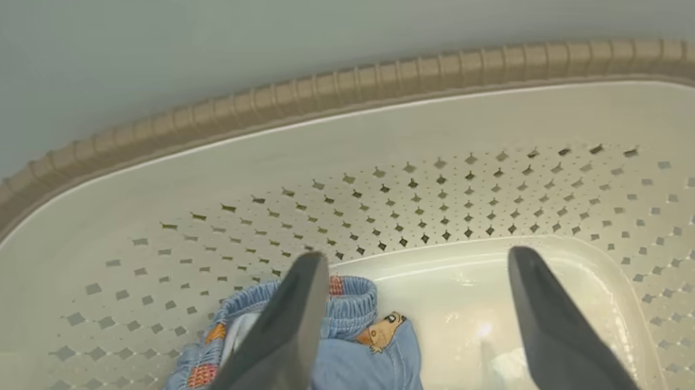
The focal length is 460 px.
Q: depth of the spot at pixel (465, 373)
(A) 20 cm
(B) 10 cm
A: A
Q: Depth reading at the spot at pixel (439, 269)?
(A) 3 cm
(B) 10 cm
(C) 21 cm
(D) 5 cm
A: C
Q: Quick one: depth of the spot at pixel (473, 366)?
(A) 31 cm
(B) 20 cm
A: B
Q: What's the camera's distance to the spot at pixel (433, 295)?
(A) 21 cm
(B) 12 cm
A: A
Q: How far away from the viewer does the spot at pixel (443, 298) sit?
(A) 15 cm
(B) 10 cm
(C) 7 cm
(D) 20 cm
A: D
